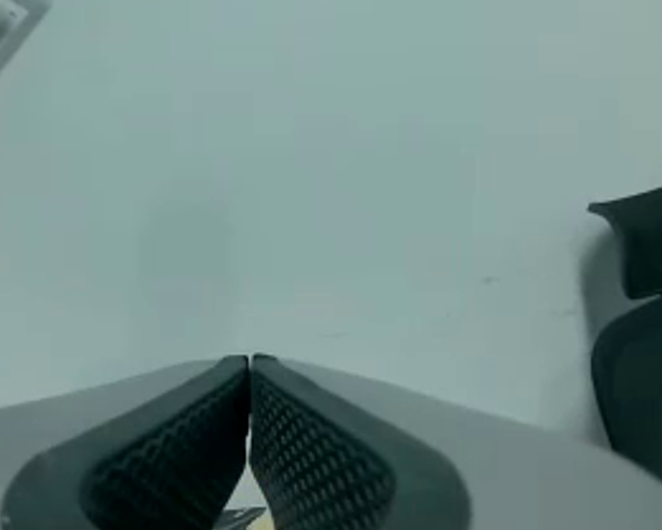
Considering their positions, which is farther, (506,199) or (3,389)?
(3,389)

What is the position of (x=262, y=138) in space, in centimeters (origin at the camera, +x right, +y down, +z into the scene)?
(-13.5, -25.3, 73.4)

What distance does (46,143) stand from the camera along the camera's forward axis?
79.7 centimetres

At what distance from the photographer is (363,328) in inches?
28.27

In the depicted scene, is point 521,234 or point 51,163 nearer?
point 521,234

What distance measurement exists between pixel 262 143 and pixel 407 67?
0.333 meters

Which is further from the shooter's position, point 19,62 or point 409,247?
point 19,62

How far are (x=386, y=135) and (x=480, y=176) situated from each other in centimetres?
18.9

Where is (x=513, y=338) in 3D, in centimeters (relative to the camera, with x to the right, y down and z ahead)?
(32.1, 13.8, 68.9)

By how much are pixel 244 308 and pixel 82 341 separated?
1.346 ft

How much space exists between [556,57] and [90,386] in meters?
1.221

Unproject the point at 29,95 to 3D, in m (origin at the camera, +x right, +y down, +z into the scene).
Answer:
(-0.866, -0.452, 0.808)

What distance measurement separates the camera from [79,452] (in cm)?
6.6

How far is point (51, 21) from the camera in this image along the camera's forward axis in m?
0.801

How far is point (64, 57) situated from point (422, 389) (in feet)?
3.925

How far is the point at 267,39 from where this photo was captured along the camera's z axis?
0.729 meters

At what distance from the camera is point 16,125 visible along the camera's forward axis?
0.813 m

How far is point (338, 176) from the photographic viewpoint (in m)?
0.718

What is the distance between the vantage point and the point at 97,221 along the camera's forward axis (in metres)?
0.779

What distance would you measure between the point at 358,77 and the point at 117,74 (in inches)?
23.78

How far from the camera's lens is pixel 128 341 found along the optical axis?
2.530ft
